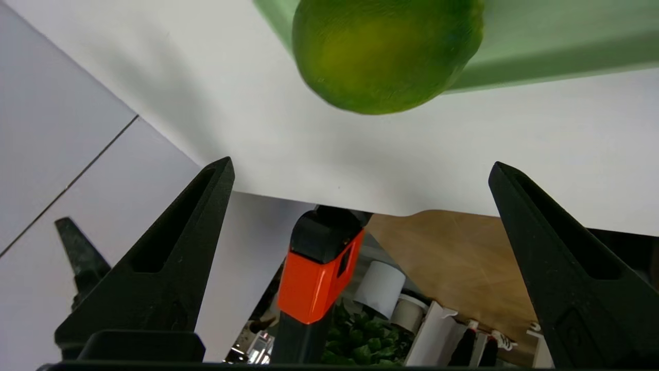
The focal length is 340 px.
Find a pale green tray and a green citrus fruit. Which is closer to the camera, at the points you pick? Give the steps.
Pale green tray: pixel (554, 39), depth ≈ 14.1 cm
Green citrus fruit: pixel (383, 50), depth ≈ 12.1 cm
Compare the depths: 12.1 < 14.1
Closer to the camera: green citrus fruit
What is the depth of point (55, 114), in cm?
45.8
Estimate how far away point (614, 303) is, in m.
0.06
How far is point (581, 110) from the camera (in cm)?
16.3
